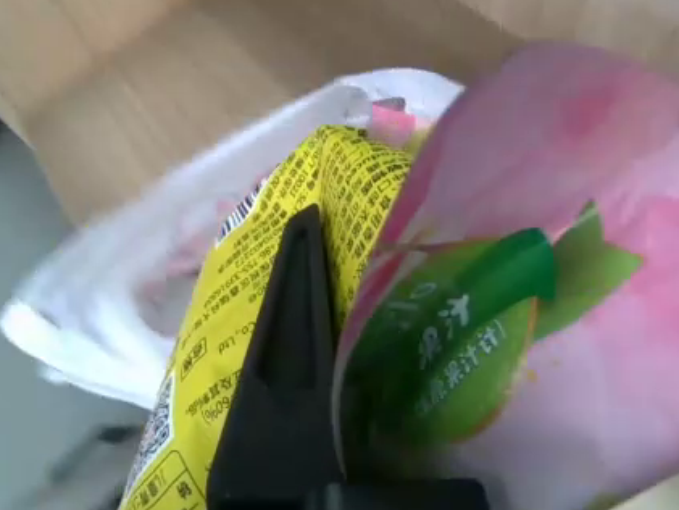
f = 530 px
What's the z-distance of pixel [110, 50] from the camera? No need to be exact. Tell me briefly.
Answer: Looks like 0.64 metres.
Distance of pixel [107, 0] from the lens? No need to be exact. Answer in a sentence.
Answer: I'd say 0.58 metres.
Depth reading at pixel [94, 37]? No need to be exact. Tell me briefly.
Answer: 0.61 metres from the camera.
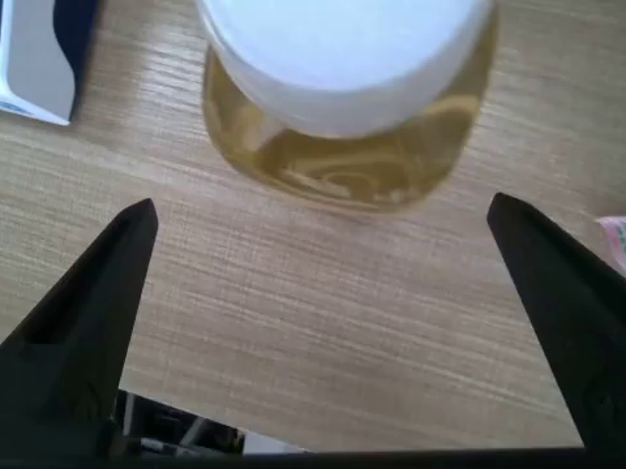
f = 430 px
What's the z-distance of pixel [305, 348] from the camera? No need to be exact. Tell me briefly.
Answer: Looks like 0.22 metres.
Distance of pixel [474, 151] from the lens? No need to be exact. Answer in a sentence.
Answer: I'd say 0.21 metres.
Depth reading at pixel [104, 180]? No need to be exact. Tell me briefly.
Answer: 0.22 metres from the camera.
